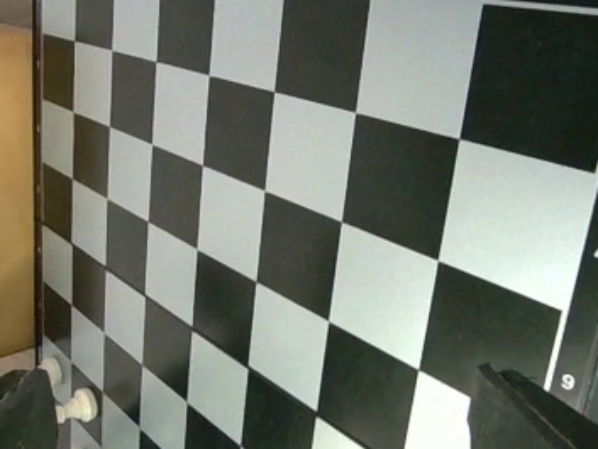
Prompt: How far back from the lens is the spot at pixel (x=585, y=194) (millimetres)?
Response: 143

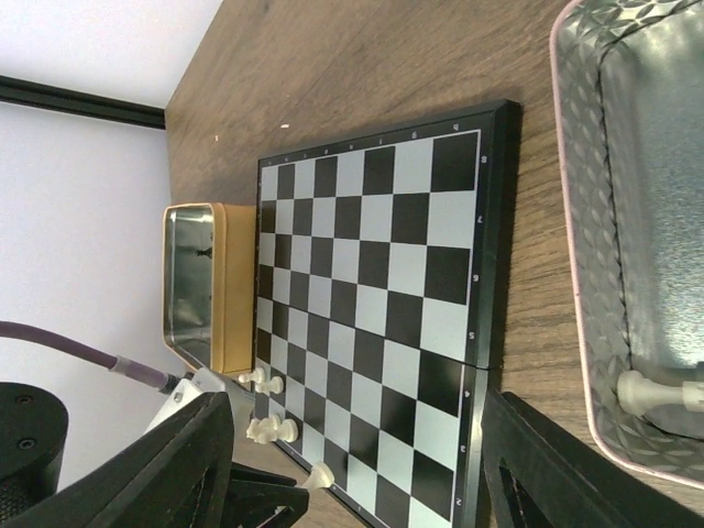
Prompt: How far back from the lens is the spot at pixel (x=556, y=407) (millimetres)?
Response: 214

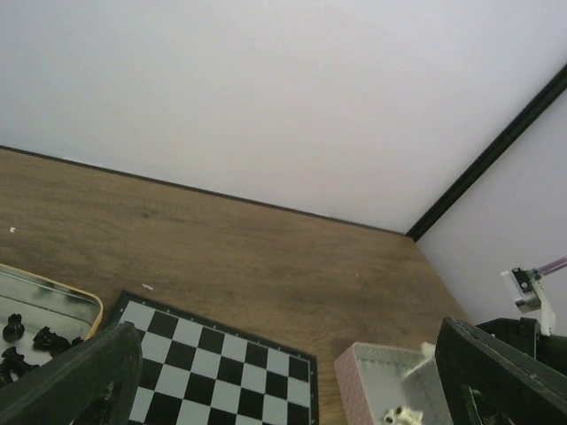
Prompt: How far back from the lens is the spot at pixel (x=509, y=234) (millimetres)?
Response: 823

